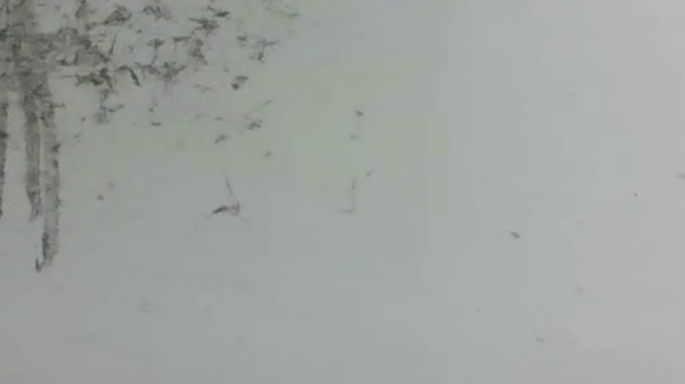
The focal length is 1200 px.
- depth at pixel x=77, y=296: 293mm
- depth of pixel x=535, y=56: 351mm
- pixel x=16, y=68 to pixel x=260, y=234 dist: 100mm
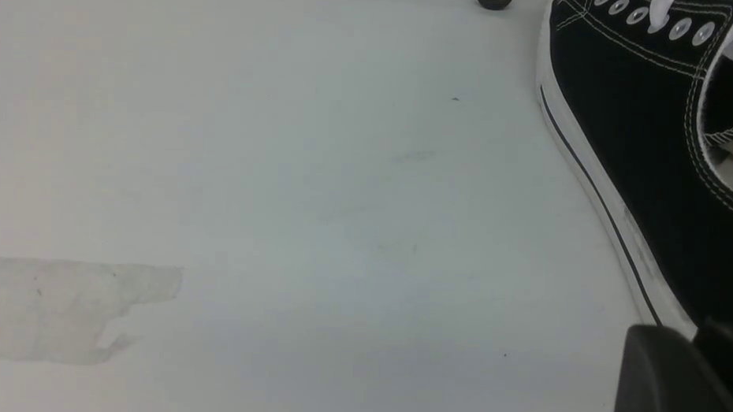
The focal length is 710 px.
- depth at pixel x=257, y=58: 402mm
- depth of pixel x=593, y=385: 248mm
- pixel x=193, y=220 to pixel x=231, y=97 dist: 90mm
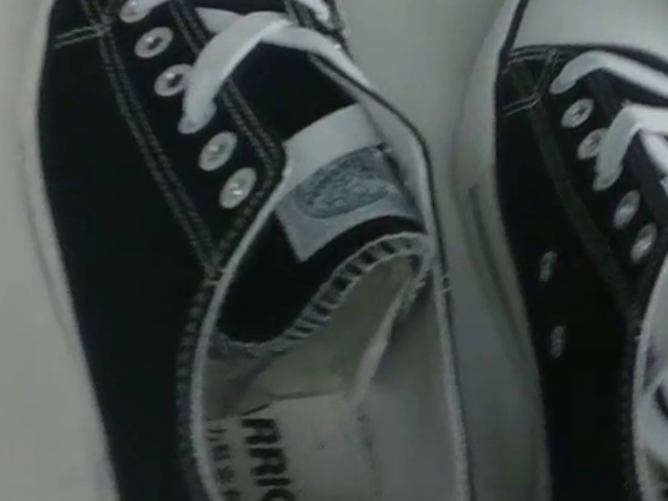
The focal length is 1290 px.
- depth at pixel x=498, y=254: 379mm
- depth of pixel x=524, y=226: 365mm
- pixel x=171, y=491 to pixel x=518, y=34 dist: 207mm
